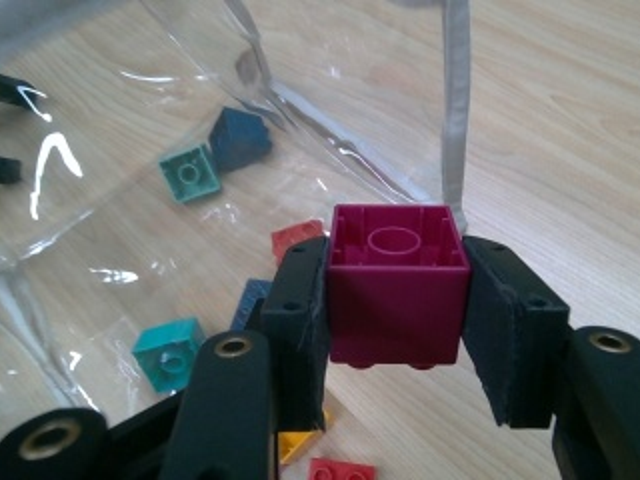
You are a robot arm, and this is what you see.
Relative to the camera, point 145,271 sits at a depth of 296 millimeters.
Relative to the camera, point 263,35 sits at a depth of 386 millimeters.
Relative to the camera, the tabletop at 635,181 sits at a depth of 259 millimeters.
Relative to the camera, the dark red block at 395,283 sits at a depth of 85 millimeters.
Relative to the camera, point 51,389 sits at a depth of 271 millimeters.
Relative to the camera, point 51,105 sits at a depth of 391 millimeters.
